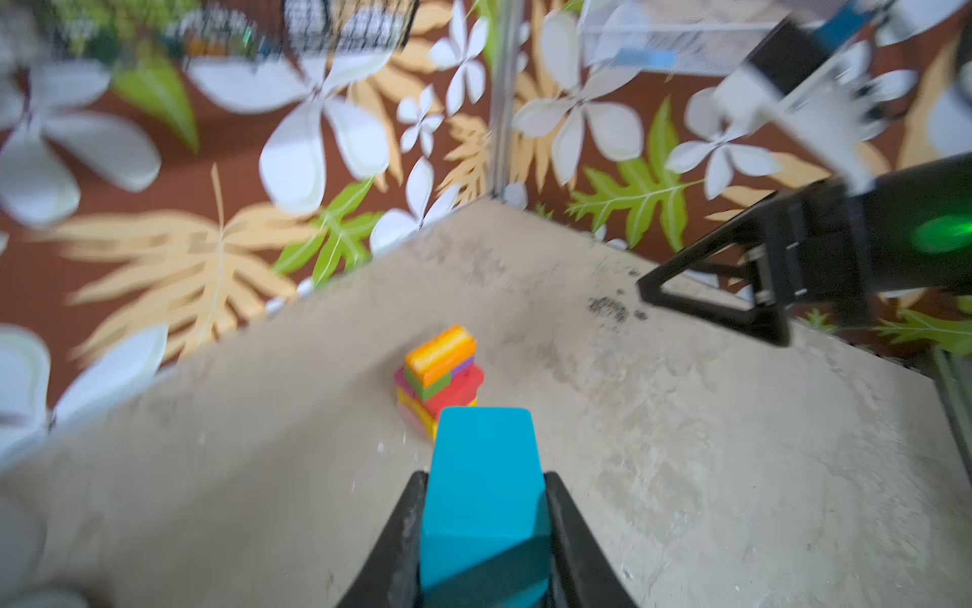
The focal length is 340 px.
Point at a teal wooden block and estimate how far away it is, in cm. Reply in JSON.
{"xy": [484, 554], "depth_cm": 7.4}
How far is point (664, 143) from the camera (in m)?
0.554
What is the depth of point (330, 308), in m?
0.452
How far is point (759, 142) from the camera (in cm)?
47.9
